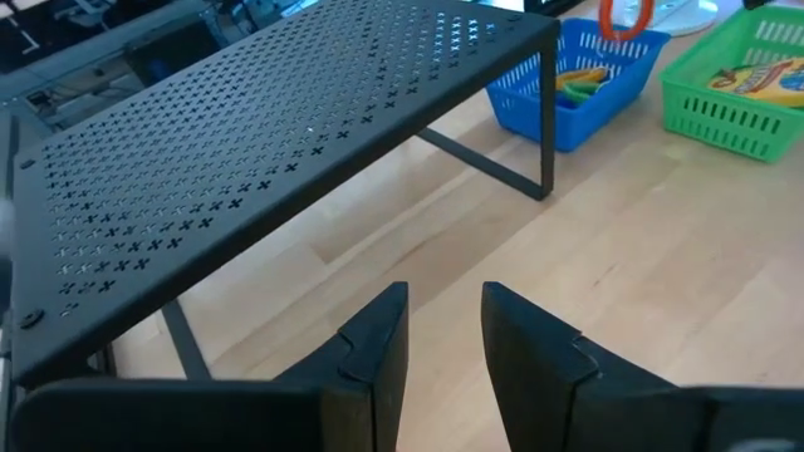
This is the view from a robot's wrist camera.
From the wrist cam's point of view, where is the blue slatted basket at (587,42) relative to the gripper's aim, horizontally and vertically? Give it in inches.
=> Right 7.4 inches and up 3.9 inches
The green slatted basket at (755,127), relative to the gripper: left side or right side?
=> Right
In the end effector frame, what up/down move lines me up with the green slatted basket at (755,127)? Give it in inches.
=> Up 0.9 inches
